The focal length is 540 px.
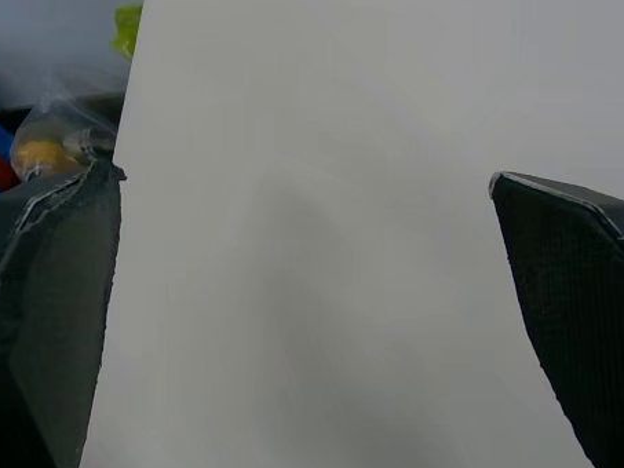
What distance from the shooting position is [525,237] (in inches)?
3.64

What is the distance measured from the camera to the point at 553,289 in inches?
3.30

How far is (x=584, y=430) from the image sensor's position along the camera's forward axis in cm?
7.7

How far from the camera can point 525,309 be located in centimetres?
9.3

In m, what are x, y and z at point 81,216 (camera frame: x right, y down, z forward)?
(-0.033, -0.002, 0.076)

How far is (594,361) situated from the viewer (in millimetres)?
74

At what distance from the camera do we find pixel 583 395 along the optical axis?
77mm

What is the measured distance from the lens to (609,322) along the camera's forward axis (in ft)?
0.23

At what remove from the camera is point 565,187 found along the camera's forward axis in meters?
0.09

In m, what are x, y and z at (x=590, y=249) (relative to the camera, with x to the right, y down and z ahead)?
(0.037, 0.002, 0.074)

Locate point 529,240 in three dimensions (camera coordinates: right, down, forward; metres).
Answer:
(0.035, 0.001, 0.091)

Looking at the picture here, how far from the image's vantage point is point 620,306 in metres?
0.07
